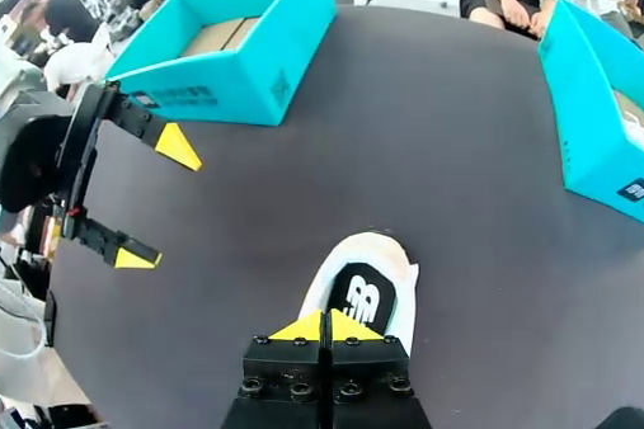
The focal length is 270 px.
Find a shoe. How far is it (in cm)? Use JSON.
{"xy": [366, 278], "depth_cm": 22.5}
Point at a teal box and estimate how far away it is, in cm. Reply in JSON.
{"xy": [245, 84], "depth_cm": 27.8}
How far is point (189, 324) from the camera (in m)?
0.302
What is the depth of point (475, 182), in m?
0.284
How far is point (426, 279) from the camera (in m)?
0.266
